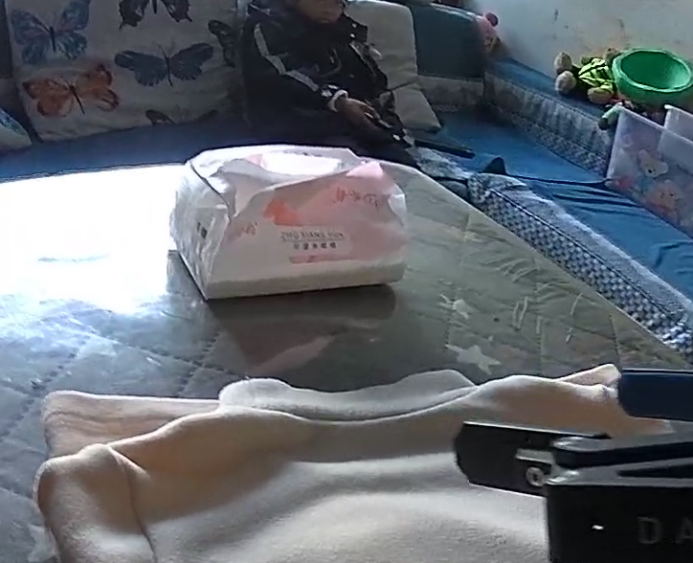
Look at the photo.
Can you tell me which is farther away, the surface at (280, 112) or the cream garment at pixel (381, 551)?
surface at (280, 112)
Does the surface at (247, 333) sit beyond the 9 in mark from the camera?
Yes.
How far does the camera sit from the surface at (378, 408), in inches?
11.0
